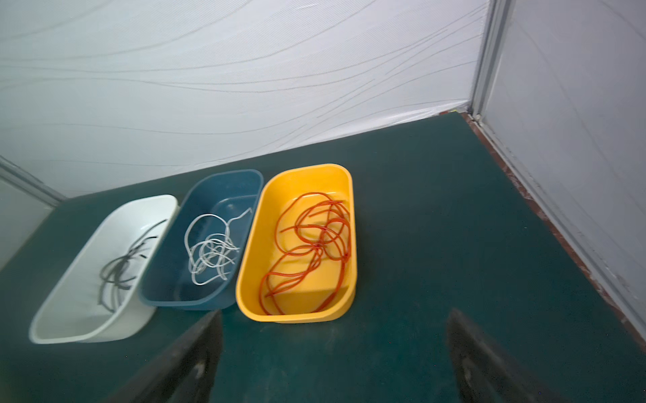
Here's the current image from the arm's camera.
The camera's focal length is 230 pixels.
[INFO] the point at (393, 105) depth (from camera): 21.7 inches
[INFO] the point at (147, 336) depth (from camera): 14.1 inches
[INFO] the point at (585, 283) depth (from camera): 10.9 inches
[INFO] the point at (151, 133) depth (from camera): 21.8 inches
